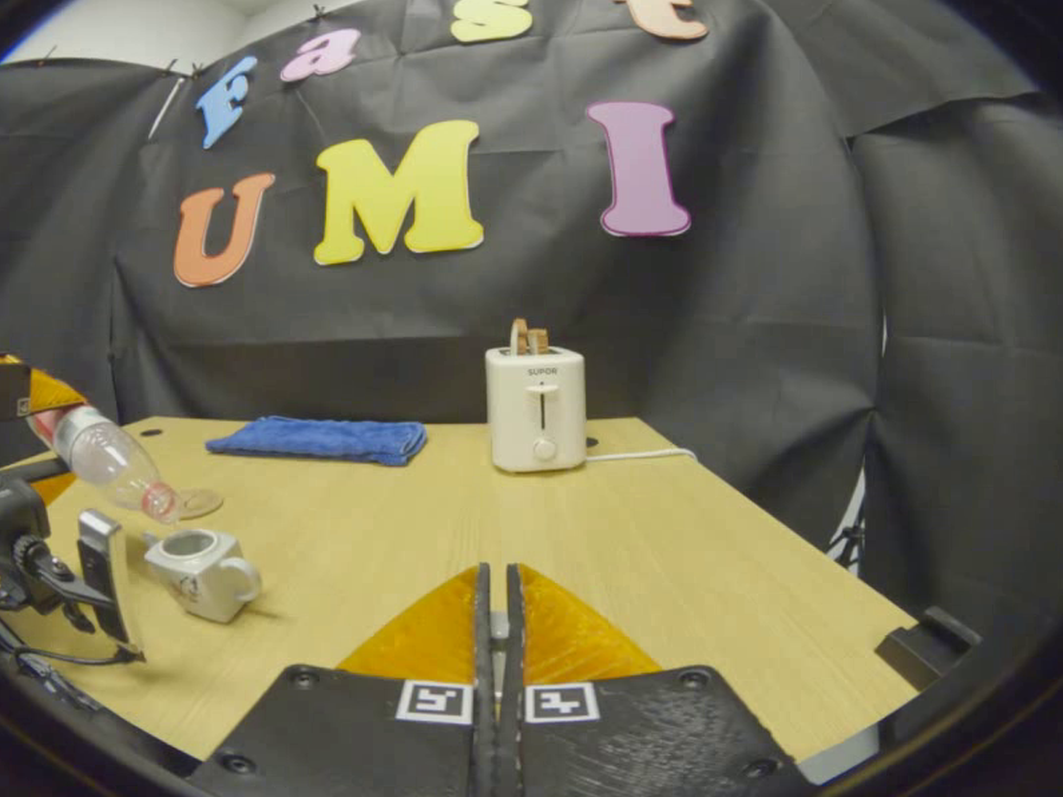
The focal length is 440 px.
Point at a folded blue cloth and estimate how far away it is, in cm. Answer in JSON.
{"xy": [318, 437], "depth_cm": 68.7}
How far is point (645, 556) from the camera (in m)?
0.33
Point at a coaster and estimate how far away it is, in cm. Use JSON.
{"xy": [201, 503], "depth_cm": 44.8}
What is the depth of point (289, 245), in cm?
86.5
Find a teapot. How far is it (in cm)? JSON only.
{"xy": [201, 570], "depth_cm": 21.3}
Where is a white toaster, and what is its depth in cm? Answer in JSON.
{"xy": [535, 409], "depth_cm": 56.3}
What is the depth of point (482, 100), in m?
0.70
